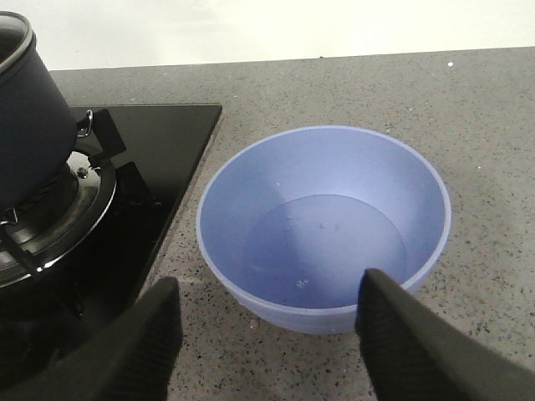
Is the separation between the pot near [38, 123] and the tool tip below 50 cm?

Yes

does the gripper need to shift left to line up with the bowl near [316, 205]

No

Forward gap along the gripper's axis between gripper tips and the bowl in centimeters? Just the number.

19.7

